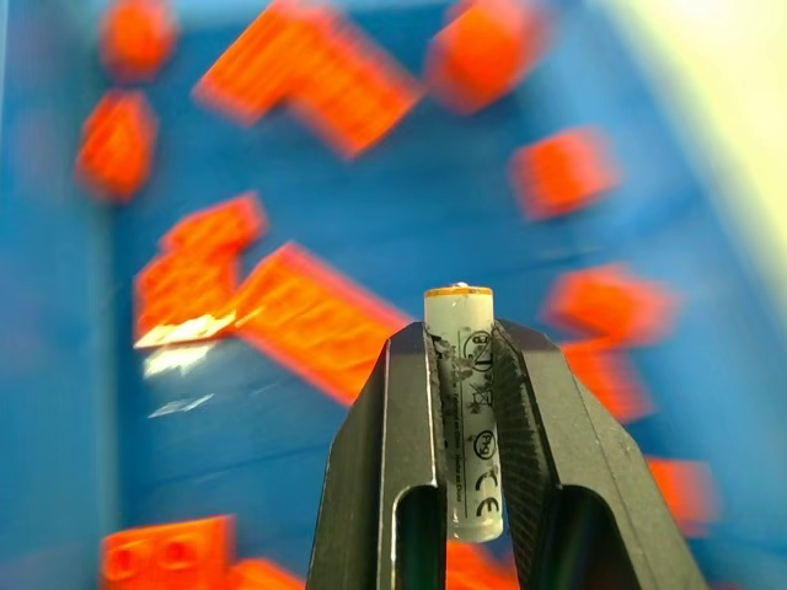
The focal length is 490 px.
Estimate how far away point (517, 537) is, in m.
0.073
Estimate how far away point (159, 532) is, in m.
0.141
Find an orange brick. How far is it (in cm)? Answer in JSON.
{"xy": [312, 320], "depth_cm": 16.9}
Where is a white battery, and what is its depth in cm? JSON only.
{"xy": [458, 310], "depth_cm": 9.5}
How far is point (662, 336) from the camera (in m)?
0.169
